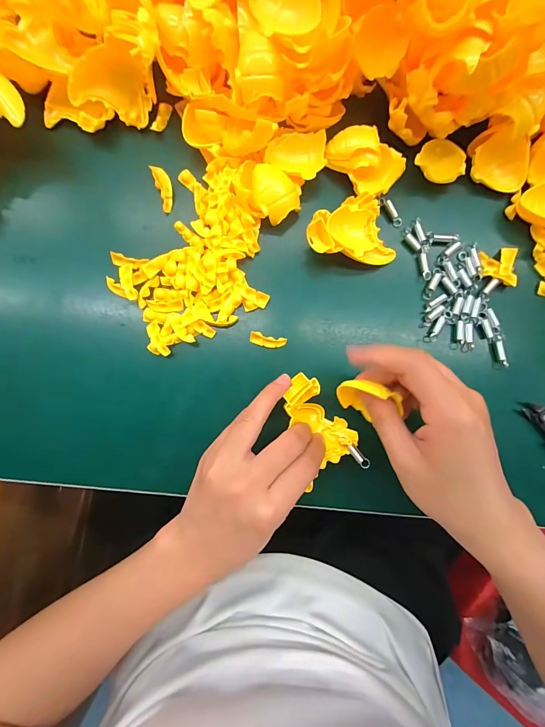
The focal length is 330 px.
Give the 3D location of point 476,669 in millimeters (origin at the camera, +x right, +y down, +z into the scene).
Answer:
(302, 451, 494)

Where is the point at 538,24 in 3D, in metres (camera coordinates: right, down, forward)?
(0.155, -0.198, 0.195)

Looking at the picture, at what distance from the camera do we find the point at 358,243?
267 millimetres

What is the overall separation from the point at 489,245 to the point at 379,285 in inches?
4.06

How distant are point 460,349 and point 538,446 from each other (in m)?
0.10

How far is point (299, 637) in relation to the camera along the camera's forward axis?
27.8 cm

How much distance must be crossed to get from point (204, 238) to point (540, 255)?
276 millimetres

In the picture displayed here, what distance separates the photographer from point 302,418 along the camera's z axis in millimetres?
260

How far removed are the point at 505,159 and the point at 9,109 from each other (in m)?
0.38

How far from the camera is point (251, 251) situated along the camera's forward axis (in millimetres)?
274

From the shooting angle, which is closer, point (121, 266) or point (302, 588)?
point (121, 266)

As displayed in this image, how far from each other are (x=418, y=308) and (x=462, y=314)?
0.03 metres

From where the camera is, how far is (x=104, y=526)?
486mm

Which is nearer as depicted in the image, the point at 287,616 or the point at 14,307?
the point at 287,616

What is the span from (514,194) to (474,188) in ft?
0.10

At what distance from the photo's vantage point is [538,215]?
10.45 inches

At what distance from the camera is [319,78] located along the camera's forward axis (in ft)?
0.77

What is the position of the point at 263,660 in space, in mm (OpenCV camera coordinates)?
(-7, 223, 252)

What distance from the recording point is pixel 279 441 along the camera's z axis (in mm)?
215

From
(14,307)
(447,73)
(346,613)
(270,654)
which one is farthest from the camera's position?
(14,307)

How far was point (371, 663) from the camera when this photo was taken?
0.893 ft

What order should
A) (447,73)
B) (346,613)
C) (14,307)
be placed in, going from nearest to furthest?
(447,73), (346,613), (14,307)

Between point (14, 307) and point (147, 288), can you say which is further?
point (14, 307)
